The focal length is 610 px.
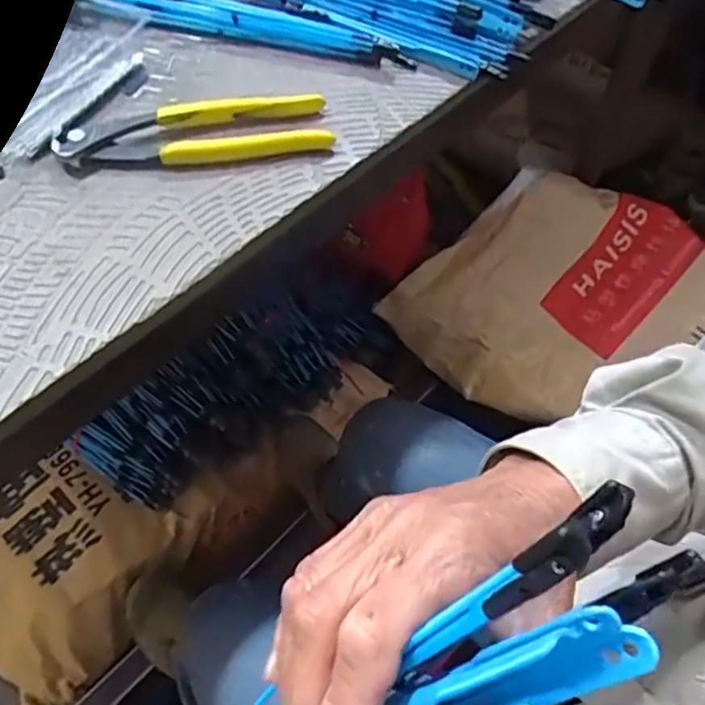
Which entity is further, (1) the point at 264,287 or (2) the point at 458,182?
(2) the point at 458,182

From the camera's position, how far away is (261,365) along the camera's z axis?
2.595ft

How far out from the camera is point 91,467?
834mm

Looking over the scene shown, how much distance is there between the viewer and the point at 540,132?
1158 mm

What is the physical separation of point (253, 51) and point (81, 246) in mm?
201

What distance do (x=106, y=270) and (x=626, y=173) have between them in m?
1.224

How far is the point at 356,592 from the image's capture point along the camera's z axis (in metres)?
0.187

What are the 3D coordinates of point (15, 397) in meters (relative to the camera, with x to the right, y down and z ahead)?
(-0.160, 0.021, 0.289)

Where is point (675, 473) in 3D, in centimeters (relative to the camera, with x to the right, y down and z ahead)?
(13.4, 5.0, 25.2)

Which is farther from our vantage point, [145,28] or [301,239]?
[301,239]

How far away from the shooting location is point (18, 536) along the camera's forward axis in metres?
0.792

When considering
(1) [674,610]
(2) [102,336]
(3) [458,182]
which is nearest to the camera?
(2) [102,336]

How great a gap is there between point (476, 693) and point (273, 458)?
2.409ft

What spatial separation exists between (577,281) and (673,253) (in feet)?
0.553

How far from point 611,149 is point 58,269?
1.178 m

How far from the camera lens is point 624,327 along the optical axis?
0.922 metres

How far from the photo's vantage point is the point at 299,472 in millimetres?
896

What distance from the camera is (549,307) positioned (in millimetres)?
920

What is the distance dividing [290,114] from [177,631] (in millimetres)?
658

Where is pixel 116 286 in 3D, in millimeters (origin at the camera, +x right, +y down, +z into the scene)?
(-127, -35, 327)

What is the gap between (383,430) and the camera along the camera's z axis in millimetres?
526

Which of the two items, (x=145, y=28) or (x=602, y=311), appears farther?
(x=602, y=311)

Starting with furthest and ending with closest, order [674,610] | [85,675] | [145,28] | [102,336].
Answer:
[85,675] → [145,28] → [674,610] → [102,336]
